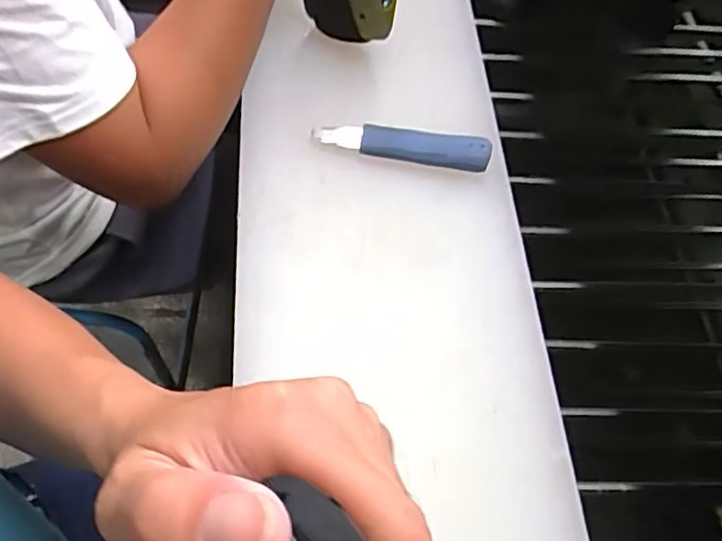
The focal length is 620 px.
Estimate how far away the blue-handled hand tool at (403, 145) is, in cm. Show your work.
Edges: (313, 136), (491, 157)
True span across the view ≈ 16.1 cm
Span in pixels = √((491 − 313)² + (157 − 136)²) = 179 px
Distance from the camera = focal length × true span / span in pixels = 620 × 16.1 / 179 = 55.8 cm
